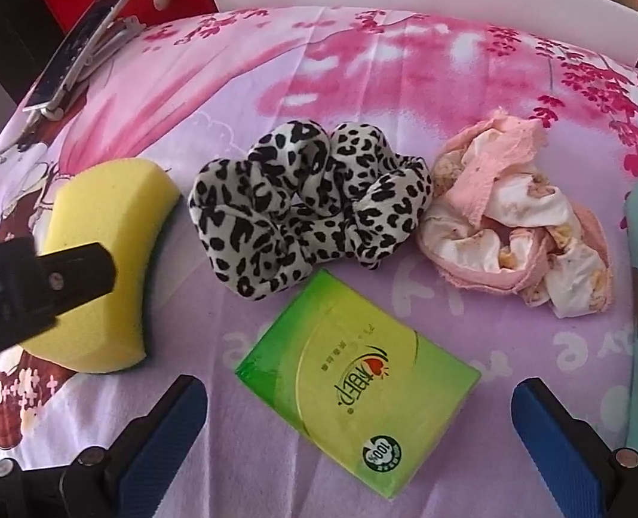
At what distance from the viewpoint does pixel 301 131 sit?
0.124 m

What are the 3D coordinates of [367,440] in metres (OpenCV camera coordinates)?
(0.013, 0.051, 0.094)

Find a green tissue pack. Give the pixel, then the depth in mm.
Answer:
[355, 380], 103 mm

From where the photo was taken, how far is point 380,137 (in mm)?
133

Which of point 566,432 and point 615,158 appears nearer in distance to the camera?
point 566,432

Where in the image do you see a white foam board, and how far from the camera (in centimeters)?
(426, 5), 24.1 centimeters

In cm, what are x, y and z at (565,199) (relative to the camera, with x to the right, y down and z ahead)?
(8.3, -2.1, 10.3)

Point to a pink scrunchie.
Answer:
[517, 243]

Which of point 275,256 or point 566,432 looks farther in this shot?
point 275,256

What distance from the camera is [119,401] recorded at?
0.445ft

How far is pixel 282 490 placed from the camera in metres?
0.111

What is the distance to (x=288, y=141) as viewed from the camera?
0.411ft

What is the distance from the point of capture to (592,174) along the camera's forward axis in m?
0.142

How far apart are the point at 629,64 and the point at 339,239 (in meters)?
0.301

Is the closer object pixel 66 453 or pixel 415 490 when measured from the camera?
pixel 415 490

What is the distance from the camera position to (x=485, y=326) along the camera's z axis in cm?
12.4

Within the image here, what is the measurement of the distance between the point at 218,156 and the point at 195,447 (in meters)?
0.141

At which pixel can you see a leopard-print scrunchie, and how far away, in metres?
[307,214], 0.142 metres

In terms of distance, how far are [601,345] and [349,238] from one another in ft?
0.359

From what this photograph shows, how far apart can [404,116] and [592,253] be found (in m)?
0.115

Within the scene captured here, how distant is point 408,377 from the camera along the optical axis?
0.101 metres
